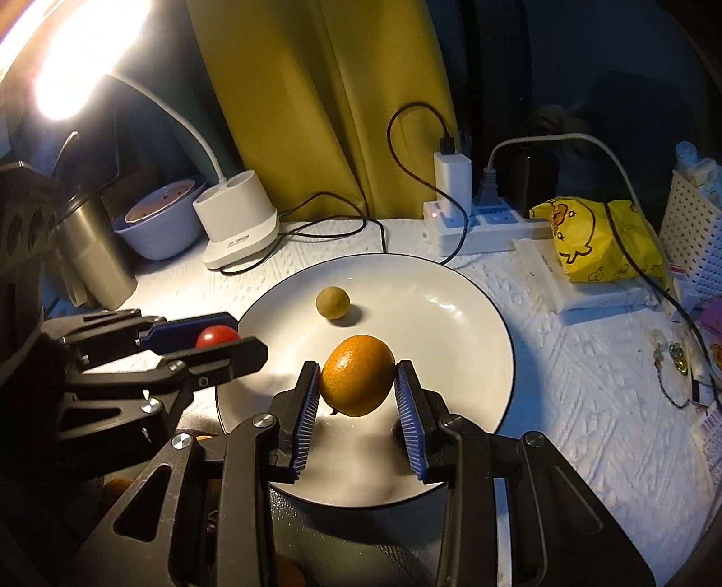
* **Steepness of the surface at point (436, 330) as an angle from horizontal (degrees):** 17 deg
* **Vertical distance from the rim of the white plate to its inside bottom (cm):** 2.4 centimeters
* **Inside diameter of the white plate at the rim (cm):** 16.3 centimeters
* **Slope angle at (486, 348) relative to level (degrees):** 40 deg
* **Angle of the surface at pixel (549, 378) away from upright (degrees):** 90 deg
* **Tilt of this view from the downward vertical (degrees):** 49 deg
